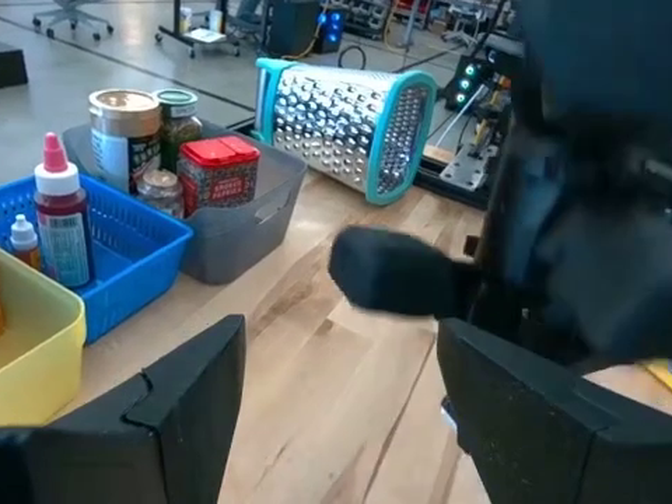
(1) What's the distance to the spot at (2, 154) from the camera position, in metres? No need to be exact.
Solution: 1.98 metres
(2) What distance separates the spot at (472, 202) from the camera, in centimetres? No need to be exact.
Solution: 62 centimetres
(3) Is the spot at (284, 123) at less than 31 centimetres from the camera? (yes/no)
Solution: no
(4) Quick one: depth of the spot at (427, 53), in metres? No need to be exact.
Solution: 4.76 metres
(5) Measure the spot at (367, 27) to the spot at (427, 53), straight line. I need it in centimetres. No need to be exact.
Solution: 76 centimetres
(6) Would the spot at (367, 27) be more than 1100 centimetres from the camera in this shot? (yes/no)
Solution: no
